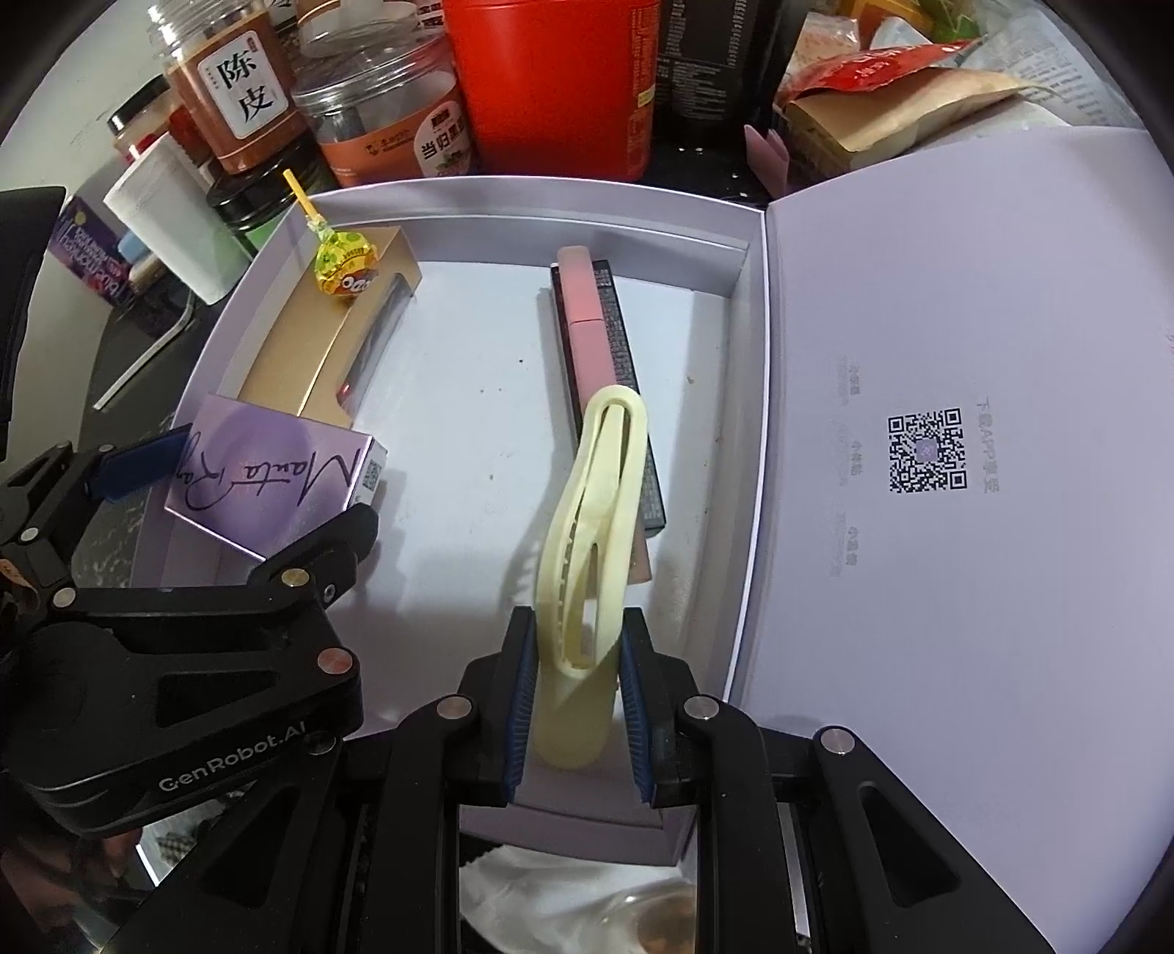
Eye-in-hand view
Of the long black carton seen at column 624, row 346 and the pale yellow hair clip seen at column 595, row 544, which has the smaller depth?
the pale yellow hair clip
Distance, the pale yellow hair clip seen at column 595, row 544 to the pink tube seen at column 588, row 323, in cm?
roughly 8.1 centimeters
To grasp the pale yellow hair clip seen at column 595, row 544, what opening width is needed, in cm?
roughly 2.4 centimeters
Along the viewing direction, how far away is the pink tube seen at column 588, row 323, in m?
roughly 0.154 meters
